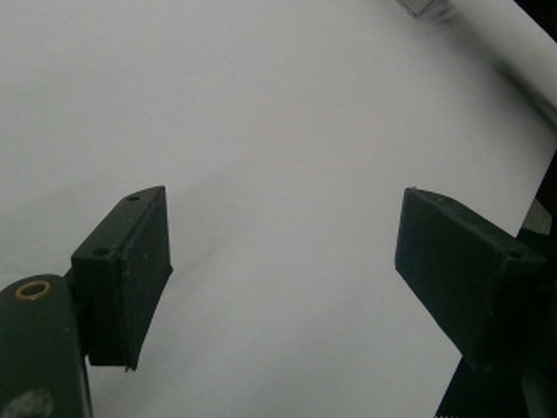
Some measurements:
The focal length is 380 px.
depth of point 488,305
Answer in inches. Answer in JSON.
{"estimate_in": 3.2}
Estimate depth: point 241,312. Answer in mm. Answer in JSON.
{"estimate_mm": 155}
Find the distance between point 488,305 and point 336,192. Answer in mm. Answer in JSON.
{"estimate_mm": 133}
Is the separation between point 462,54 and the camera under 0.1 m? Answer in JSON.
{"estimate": false}
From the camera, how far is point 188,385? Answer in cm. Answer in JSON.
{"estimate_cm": 13.4}
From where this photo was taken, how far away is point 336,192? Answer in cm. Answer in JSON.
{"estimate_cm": 20.9}
